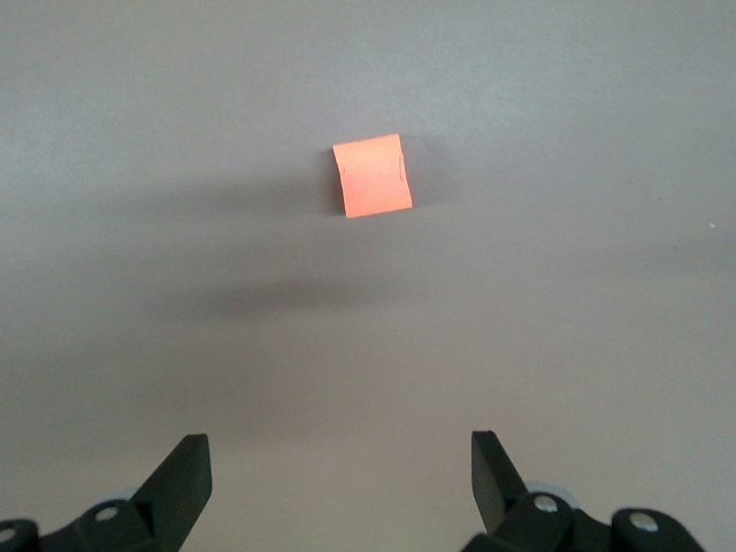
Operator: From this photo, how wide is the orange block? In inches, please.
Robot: 2.1 inches.
